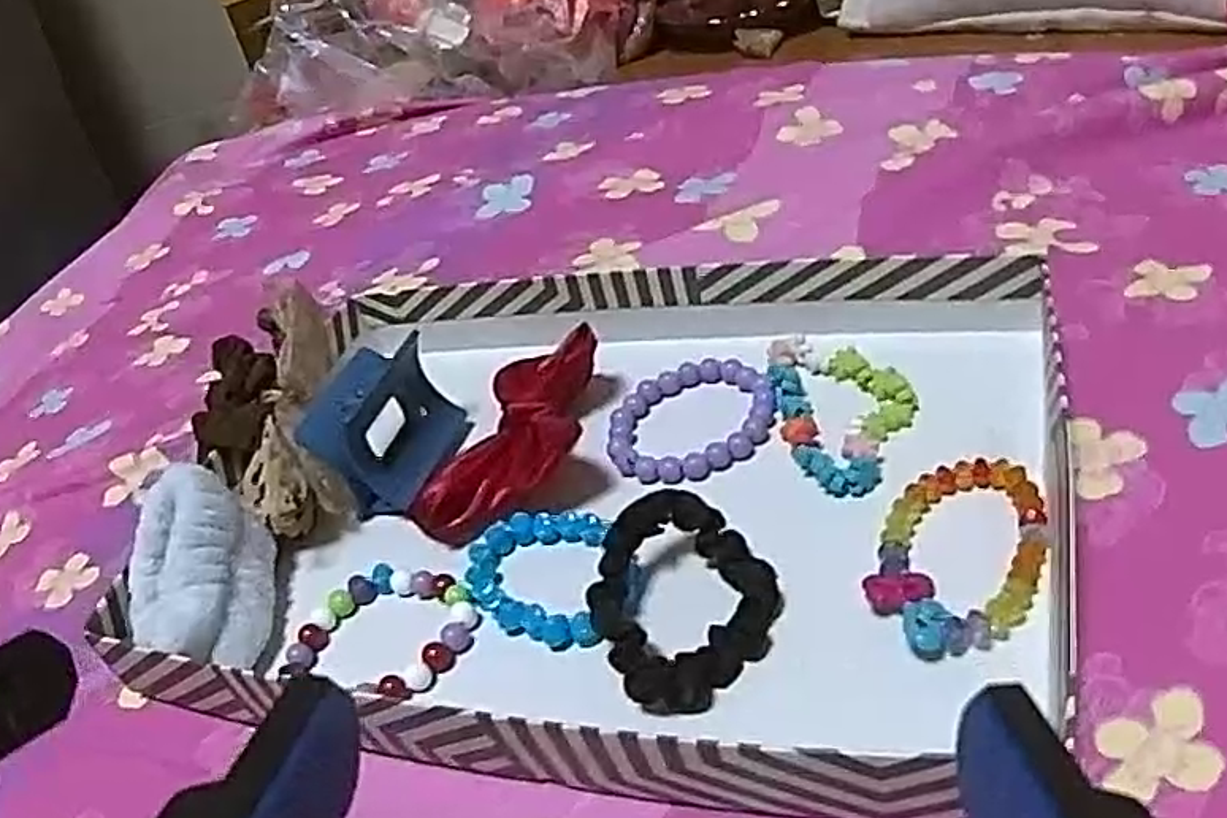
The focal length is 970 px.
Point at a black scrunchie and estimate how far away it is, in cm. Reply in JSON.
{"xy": [671, 685], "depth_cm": 27.5}
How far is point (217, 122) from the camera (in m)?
1.604
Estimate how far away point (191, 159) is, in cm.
88.0
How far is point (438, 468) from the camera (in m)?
0.394
